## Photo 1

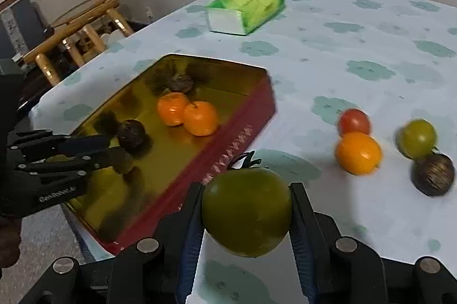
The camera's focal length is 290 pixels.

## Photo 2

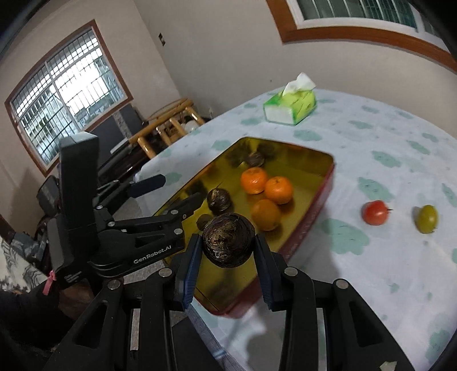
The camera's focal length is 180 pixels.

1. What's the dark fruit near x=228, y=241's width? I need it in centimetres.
3.4 cm
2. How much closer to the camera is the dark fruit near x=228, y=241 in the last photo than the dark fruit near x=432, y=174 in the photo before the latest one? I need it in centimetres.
8.8 cm
